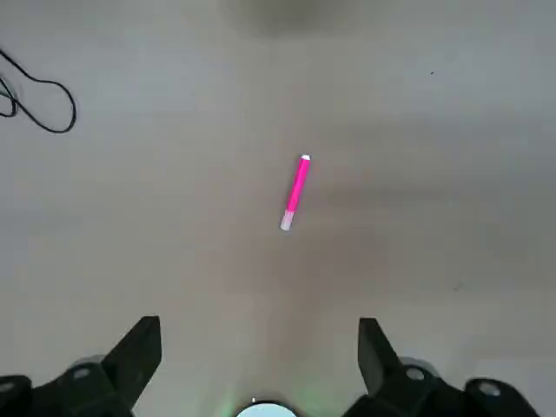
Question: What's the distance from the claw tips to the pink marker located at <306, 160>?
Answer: 42.0 cm

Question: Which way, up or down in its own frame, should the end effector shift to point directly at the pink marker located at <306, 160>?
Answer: up

